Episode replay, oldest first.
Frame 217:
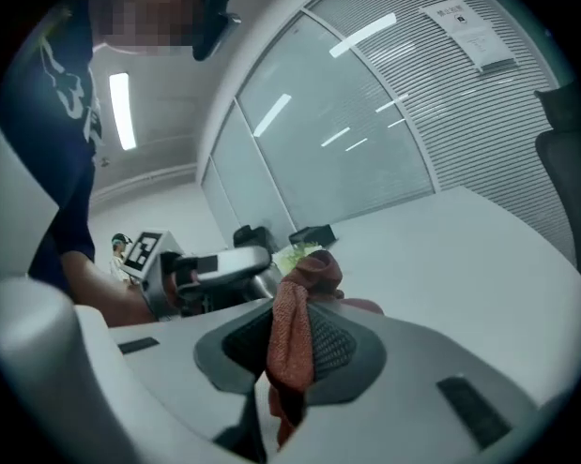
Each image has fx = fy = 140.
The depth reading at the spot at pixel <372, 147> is 0.65 m.
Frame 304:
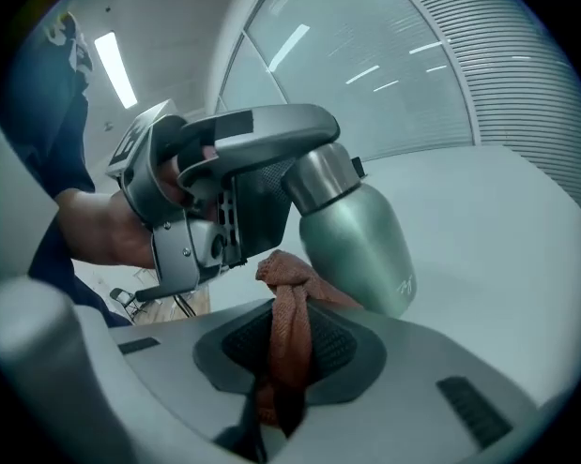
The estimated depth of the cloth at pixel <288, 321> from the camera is 0.07 m.
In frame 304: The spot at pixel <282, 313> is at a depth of 0.07 m.
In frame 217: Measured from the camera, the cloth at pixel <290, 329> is 0.08 m away.
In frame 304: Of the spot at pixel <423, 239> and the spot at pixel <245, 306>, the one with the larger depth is the spot at pixel <423, 239>.
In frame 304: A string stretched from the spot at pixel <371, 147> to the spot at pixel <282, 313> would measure 0.96 m.
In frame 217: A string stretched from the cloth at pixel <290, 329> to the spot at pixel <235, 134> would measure 1.83 m.
